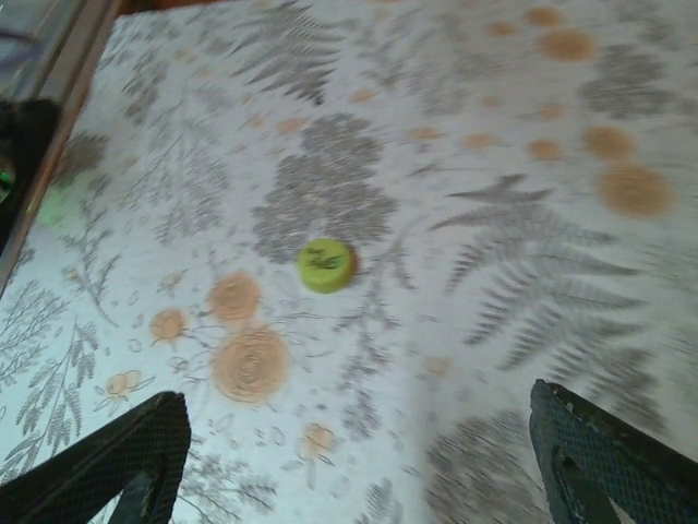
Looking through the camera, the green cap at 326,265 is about 231 mm away.
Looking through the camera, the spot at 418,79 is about 322 mm away.
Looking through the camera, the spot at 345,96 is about 321 mm away.
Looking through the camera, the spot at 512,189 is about 257 mm away.
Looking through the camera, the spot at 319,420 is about 199 mm away.
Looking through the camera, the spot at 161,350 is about 227 mm away.
